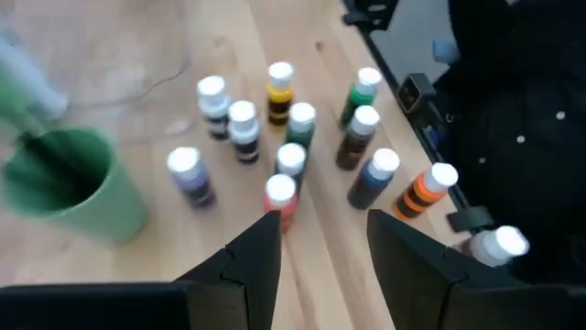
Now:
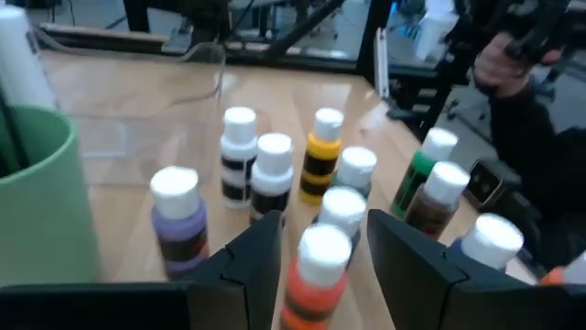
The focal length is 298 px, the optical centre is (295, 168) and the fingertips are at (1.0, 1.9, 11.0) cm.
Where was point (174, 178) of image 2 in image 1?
[182, 158]
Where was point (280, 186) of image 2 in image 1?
[250, 137]
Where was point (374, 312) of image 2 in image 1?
[326, 207]
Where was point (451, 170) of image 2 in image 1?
[369, 113]
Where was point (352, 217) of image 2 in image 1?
[296, 165]
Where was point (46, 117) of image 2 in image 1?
[86, 135]
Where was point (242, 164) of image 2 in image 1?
[219, 119]
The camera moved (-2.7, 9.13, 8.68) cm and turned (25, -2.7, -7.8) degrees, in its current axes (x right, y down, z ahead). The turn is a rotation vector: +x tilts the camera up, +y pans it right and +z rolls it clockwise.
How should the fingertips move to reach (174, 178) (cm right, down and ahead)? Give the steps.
Same point in image 1: (182, 158)
Lens distortion: small
With the camera's turn undone = (182, 158) rotated by (-25, 2.7, 7.8) degrees = (184, 277)
Disparity in y = 277 − 178 = 99 px
Pixels from centre = 277 − 168 = 109 px
Depth = (focal length × move down − pixels from centre × move ahead) ÷ disparity = (298 × 9.13 − 109 × 8.68) ÷ 99 = (2720.74 − 946.12) ÷ 99 = 1774.62 ÷ 99 = 17.9 cm
Right of the camera = (x − centre x) × depth ÷ focal length = (174 − 295) × 17.9 ÷ 298 = -7.3 cm
Down from the camera = (y − centre y) × depth ÷ focal length = (178 − 168) × 17.9 ÷ 298 = 0.6 cm
Offset = (right, down, depth) − fingertips = (-7.3, 0.6, 17.9) − (1.0, 1.9, 11.0) = (-8.3, -1.3, 6.9) cm
Is that point where the fingertips would close? no
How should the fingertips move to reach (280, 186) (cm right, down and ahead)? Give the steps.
Same point in image 1: (250, 137)
Lens distortion: small
With the camera's turn undone = (250, 137) rotated by (-25, 2.7, 7.8) degrees = (258, 265)
Disparity in y = 265 − 186 = 79 px
Pixels from centre = 265 − 168 = 97 px
Depth = (focal length × move down − pixels from centre × move ahead) ÷ disparity = (298 × 9.13 − 97 × 8.68) ÷ 79 = (2720.74 − 841.96) ÷ 79 = 1878.78 ÷ 79 = 23.8 cm
Right of the camera = (x − centre x) × depth ÷ focal length = (280 − 295) × 23.8 ÷ 298 = -1.2 cm
Down from the camera = (y − centre y) × depth ÷ focal length = (186 − 168) × 23.8 ÷ 298 = 1.4 cm
Offset = (right, down, depth) − fingertips = (-1.2, 1.4, 23.8) − (1.0, 1.9, 11.0) = (-2.2, -0.5, 12.8) cm
Is that point where the fingertips would close? no
